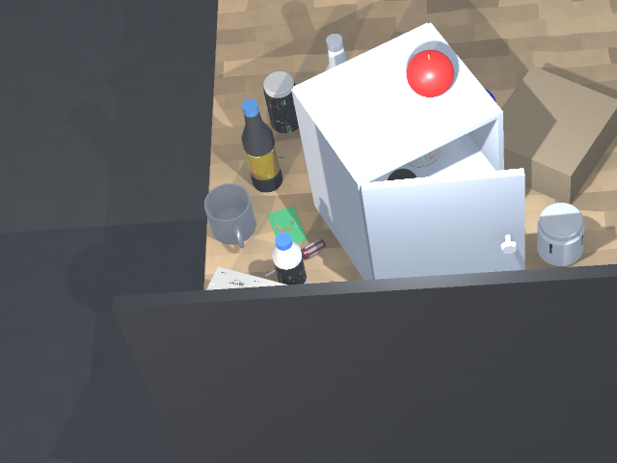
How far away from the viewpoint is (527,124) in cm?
275.2

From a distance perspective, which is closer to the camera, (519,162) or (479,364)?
(479,364)

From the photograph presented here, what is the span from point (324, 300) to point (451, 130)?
1.752 feet

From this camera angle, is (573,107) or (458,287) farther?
(573,107)

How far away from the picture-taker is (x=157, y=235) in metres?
3.594

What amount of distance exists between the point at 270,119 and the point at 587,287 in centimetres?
106.0

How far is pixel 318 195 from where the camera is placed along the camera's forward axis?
2741mm

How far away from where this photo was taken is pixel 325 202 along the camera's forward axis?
2.713 meters

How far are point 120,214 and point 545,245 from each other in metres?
1.346

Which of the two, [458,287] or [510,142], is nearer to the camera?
[458,287]

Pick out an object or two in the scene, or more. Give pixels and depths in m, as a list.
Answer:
- jar (281, 101): 2.843 m
- bottle (260, 149): 2.744 m

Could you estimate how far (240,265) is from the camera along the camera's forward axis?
9.067ft

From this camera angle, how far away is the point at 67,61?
395.9 centimetres

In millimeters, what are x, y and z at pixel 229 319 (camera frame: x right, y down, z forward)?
(-111, 125, 2078)

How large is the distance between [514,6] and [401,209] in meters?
0.789

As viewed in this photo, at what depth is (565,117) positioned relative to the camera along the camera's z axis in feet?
9.029

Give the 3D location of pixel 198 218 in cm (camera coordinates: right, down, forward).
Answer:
(-27.1, -3.2, 360.9)

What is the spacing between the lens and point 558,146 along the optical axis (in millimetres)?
2716
